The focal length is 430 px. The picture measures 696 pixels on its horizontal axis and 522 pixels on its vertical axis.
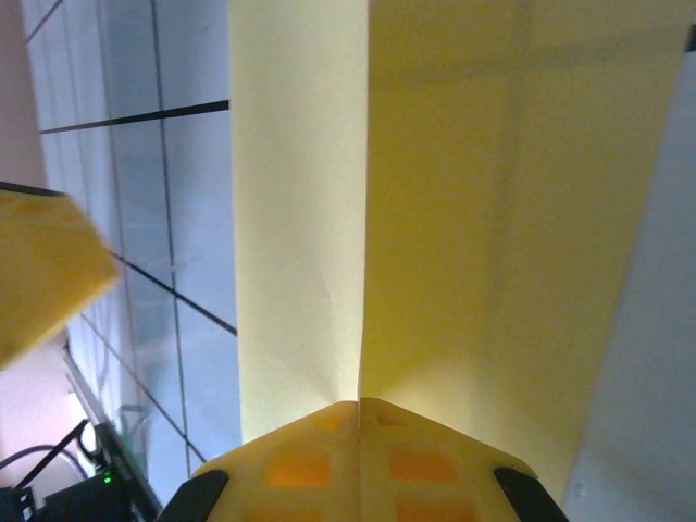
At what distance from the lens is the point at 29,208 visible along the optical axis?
125 mm

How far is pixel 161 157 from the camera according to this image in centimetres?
23.8

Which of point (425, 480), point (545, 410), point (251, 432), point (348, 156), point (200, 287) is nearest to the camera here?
point (425, 480)

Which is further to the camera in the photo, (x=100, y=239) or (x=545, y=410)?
(x=100, y=239)

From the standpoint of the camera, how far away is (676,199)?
0.233ft

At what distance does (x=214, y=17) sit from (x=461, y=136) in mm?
130

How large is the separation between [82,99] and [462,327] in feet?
1.24

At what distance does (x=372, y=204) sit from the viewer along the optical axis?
12.1 centimetres

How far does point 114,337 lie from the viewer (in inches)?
15.14

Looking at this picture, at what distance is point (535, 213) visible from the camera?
0.09 metres

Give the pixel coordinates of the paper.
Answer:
(434, 196)

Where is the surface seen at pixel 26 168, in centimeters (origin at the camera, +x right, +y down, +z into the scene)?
(-42.6, -12.9, 56.4)

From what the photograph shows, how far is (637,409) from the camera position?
3.15 inches

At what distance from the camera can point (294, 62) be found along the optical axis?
5.34 inches

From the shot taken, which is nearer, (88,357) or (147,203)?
(147,203)

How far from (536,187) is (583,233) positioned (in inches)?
0.51

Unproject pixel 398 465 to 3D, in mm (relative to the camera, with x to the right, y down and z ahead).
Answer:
(8, 33, 70)

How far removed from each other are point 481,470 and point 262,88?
0.14m
